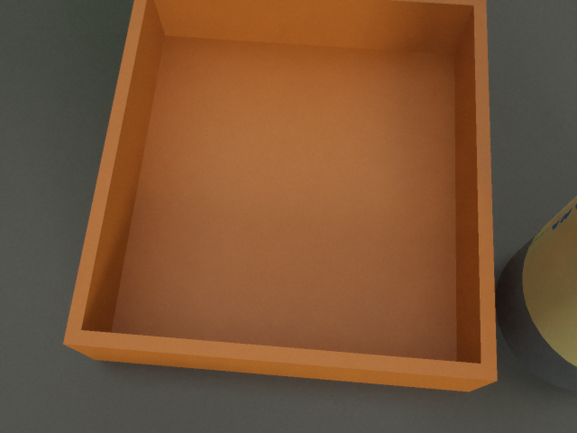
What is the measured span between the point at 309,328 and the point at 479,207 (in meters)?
0.096

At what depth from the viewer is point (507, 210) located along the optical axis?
32.8 centimetres

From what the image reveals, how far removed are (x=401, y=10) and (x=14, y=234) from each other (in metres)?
0.227

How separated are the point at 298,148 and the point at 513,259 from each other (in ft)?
0.395

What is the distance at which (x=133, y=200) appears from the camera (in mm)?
326

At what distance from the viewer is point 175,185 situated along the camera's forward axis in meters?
0.331

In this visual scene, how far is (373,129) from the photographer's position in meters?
0.341

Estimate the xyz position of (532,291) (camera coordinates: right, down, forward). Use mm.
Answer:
(100, 31, 262)

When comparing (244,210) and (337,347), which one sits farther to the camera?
(244,210)

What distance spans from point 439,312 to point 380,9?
0.155 m

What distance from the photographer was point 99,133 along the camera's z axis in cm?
34.6

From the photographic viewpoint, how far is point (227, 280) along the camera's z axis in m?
0.313

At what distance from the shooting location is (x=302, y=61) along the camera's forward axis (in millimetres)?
357

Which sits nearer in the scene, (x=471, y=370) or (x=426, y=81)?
(x=471, y=370)

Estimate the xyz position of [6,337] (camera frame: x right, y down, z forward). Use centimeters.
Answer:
(-13.5, 5.8, 30.7)

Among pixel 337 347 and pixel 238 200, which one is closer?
pixel 337 347

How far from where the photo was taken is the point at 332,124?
1.124ft
